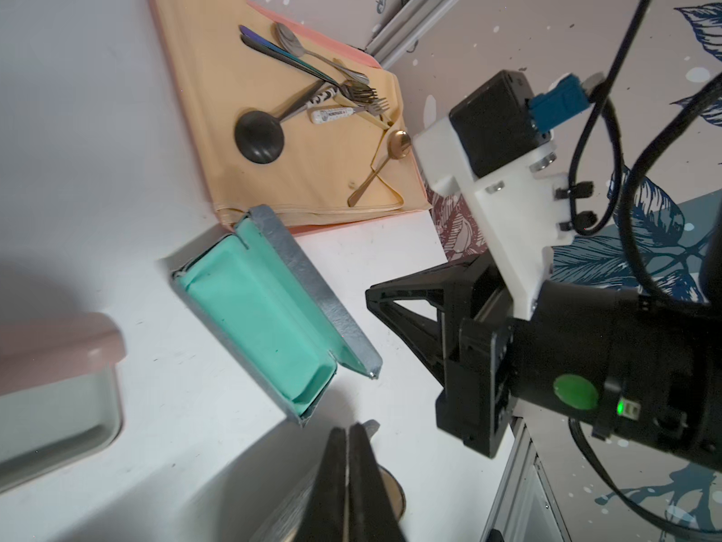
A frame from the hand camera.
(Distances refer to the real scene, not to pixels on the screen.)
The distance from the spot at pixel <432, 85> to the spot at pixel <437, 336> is 53.2 centimeters.
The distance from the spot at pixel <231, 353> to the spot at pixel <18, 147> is 19.2 centimeters.
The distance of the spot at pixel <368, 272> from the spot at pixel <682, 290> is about 41.7 centimeters.
